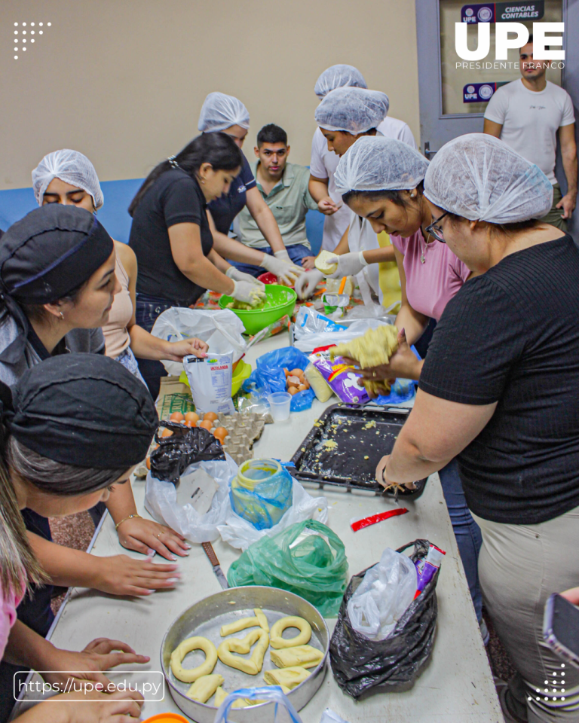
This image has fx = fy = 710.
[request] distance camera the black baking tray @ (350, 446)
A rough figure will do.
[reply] 7 feet
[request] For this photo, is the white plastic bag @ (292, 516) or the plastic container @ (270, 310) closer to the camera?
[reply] the white plastic bag
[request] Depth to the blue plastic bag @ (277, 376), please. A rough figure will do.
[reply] 8 feet
